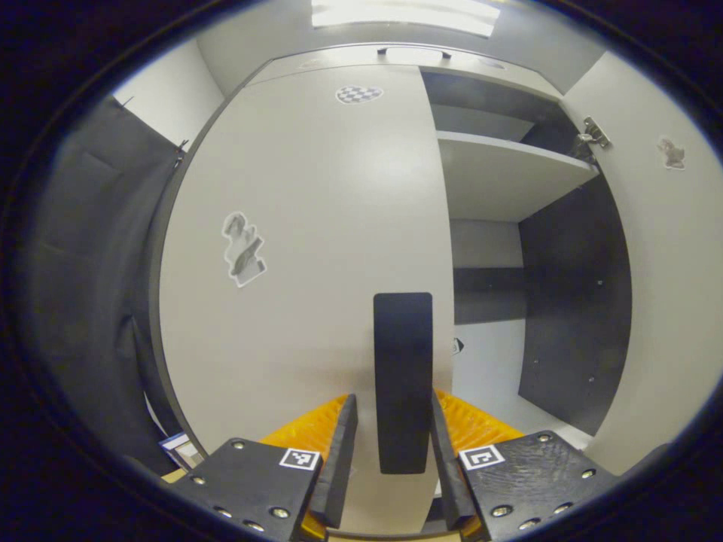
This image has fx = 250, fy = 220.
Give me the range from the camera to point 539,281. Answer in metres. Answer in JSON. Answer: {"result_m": 0.357}
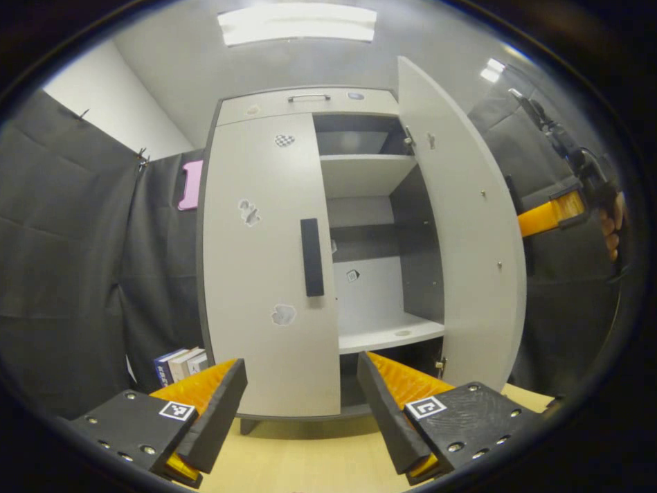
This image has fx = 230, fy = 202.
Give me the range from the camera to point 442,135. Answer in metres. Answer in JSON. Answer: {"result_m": 0.331}
